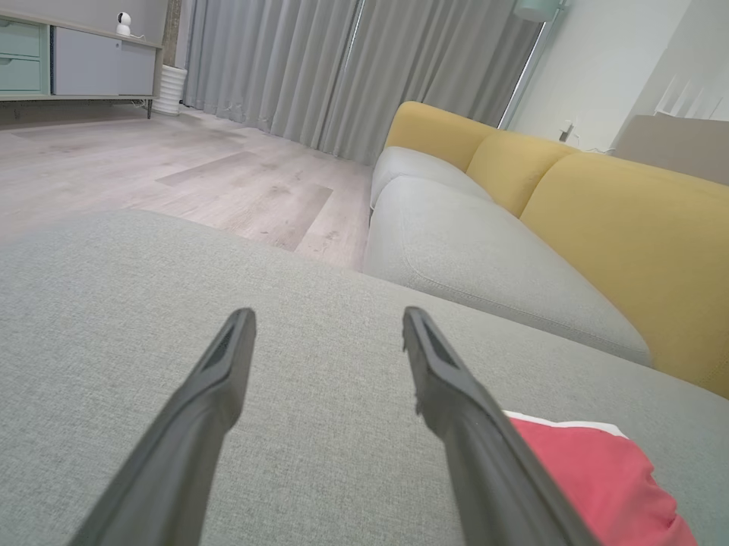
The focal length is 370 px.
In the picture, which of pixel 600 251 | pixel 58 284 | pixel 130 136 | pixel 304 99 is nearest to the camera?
pixel 58 284

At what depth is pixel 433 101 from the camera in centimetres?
355.2

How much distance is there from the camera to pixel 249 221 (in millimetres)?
1532

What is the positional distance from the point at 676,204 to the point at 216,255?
41.44 inches

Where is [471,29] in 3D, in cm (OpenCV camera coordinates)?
(90.8, -209.0, 331.9)

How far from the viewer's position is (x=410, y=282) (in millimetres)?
734

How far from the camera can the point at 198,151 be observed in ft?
7.349

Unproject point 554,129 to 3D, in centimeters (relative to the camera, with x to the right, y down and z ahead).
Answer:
(117.5, -89.2, 244.0)

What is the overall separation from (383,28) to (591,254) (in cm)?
306.0

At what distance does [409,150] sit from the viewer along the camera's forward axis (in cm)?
262.0

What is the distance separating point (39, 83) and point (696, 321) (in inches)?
100.85

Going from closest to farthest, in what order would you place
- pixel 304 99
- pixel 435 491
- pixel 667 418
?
pixel 435 491, pixel 667 418, pixel 304 99

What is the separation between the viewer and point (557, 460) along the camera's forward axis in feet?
0.848

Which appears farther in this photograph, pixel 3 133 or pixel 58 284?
pixel 3 133

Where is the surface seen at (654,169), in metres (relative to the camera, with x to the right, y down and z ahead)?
(0.858, -0.307, 1.173)

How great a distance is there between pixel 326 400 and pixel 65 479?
0.559 ft

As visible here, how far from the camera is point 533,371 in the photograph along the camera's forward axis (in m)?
0.419

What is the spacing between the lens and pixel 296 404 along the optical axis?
270 mm

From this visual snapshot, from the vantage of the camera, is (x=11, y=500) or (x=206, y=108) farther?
(x=206, y=108)

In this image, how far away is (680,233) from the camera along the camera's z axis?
883 millimetres

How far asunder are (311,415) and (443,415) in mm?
208

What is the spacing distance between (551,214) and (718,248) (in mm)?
706

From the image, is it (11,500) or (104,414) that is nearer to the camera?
(11,500)
